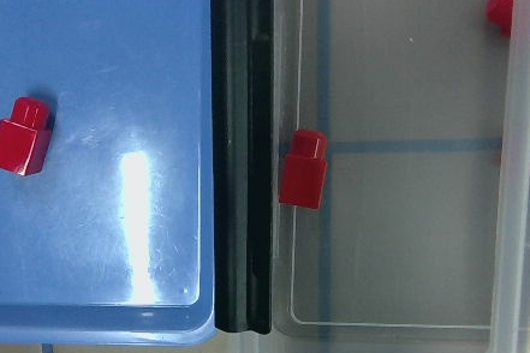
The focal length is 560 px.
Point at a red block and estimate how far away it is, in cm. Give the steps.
Location: (22, 141)
Edge pixels: (12, 172), (34, 100)
Size in pixels = √((34 - 12)² + (172 - 100)²) = 75 px
Real size ≈ 5.8 cm
Distance from the camera = focal length × real size / size in pixels = 560 × 5.8 / 75 = 43.3 cm
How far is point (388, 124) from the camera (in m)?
0.44
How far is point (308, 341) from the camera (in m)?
0.47
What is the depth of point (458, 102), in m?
0.44
